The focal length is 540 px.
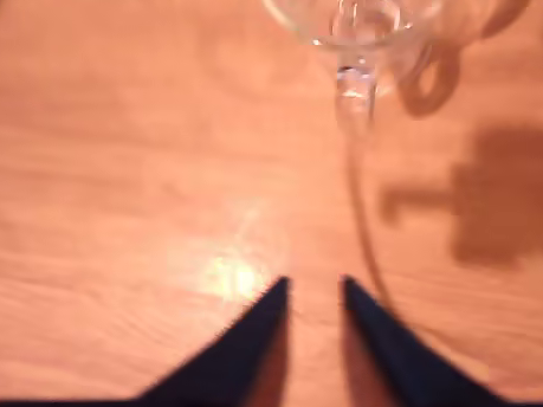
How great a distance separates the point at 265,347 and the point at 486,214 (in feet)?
0.648

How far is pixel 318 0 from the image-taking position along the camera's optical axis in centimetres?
28.2

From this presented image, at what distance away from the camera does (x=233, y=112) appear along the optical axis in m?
0.292

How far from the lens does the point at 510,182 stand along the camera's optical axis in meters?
0.257

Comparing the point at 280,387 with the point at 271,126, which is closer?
the point at 280,387

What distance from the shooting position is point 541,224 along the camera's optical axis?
0.254 meters

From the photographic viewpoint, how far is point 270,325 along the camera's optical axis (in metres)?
0.104

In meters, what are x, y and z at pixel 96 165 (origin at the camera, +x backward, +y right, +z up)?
(-0.310, -0.098, 0.022)

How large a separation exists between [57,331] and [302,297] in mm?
142

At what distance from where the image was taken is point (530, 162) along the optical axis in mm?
255

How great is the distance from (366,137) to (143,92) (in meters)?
0.127

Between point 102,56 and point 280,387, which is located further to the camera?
point 102,56

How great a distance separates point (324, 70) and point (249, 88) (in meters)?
0.042

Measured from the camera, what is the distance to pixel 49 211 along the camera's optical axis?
1.040ft

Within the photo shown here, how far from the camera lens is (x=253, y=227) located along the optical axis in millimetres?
288

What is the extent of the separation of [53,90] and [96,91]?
27 millimetres

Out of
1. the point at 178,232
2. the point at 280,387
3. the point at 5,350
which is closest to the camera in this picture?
the point at 280,387

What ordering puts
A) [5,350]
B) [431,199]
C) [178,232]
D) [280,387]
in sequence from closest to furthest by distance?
[280,387] < [431,199] < [178,232] < [5,350]

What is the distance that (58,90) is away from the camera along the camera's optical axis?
31.7cm

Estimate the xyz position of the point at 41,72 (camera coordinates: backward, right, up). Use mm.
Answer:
(-319, -132, 76)

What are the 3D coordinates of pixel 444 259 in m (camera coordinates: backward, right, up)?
(-0.265, 0.086, -0.028)

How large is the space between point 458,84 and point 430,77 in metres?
0.015

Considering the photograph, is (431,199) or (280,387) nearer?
(280,387)
